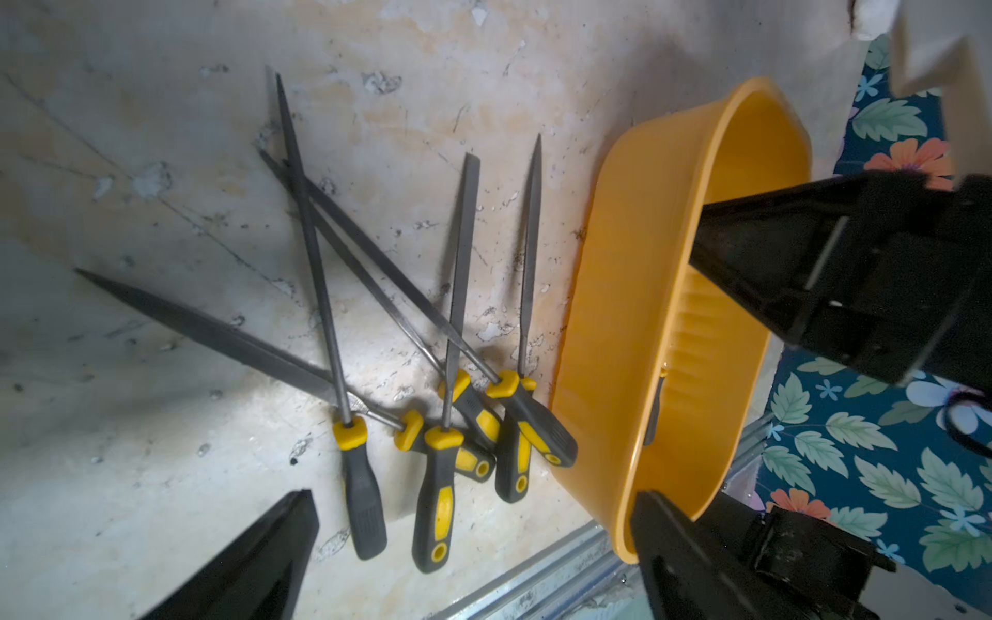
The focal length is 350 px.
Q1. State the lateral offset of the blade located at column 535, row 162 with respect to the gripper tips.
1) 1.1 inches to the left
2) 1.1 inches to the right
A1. 2

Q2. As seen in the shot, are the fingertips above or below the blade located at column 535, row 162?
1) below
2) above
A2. 1

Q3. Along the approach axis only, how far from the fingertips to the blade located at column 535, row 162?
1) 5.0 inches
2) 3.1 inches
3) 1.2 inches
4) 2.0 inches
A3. 1

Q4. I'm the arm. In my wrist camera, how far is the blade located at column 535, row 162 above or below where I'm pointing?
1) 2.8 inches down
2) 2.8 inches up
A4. 2

